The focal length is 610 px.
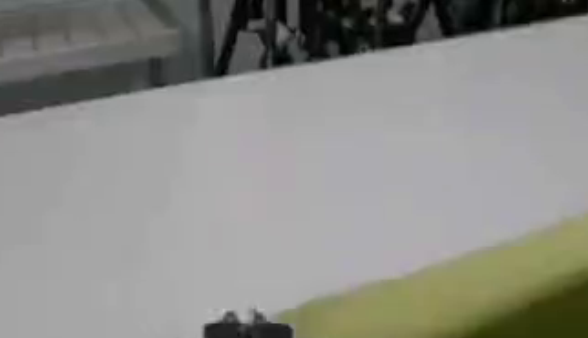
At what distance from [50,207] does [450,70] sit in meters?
0.405

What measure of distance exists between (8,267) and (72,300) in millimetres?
54

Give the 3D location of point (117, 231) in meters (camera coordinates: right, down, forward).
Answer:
(-0.108, 0.038, 0.358)

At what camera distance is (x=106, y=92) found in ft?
4.319

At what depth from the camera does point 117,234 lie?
35.3 cm

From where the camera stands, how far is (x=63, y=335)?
0.274 metres

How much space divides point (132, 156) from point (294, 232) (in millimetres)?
163

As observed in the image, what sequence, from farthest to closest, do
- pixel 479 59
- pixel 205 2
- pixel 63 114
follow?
pixel 205 2 → pixel 479 59 → pixel 63 114

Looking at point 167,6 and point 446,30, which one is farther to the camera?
point 446,30

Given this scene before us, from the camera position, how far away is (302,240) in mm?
347

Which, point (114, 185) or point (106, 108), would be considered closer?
point (114, 185)

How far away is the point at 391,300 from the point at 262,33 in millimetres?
1127

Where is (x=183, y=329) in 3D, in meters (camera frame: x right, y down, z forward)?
(-0.053, 0.076, 0.280)

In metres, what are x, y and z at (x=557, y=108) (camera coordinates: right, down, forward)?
(0.209, -0.048, 0.519)

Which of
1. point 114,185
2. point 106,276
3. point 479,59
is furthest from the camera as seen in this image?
point 479,59

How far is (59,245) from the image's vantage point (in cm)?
34.3

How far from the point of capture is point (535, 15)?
1395 mm

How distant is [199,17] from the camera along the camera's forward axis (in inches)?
36.45

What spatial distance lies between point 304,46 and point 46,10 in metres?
0.545

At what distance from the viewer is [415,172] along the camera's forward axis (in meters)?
0.420

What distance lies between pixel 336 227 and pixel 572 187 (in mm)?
154

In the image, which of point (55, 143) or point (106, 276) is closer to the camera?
point (106, 276)

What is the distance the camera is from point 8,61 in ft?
3.022
